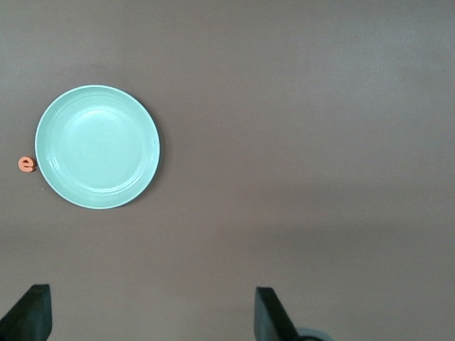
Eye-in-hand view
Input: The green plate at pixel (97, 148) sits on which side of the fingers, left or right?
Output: left
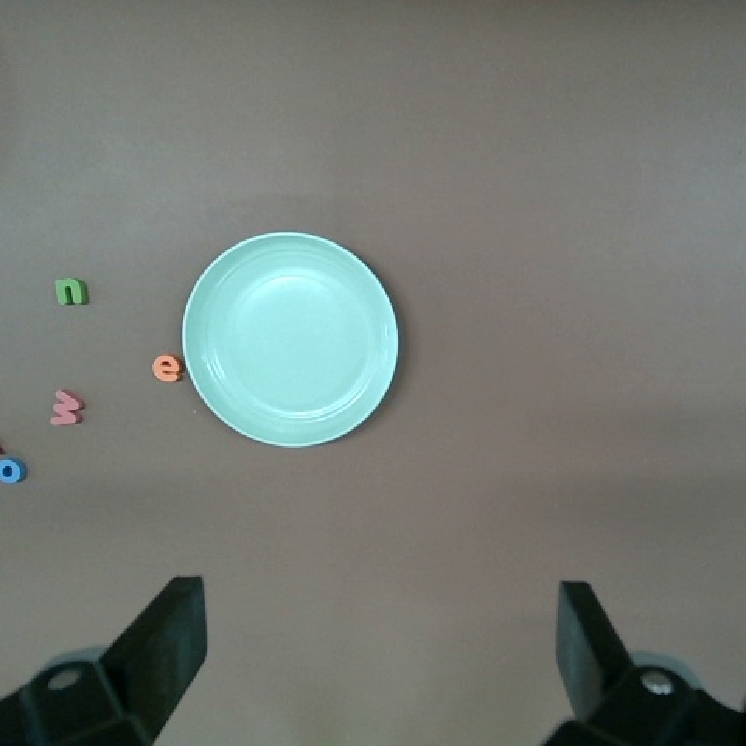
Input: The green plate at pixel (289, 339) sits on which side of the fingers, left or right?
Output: left
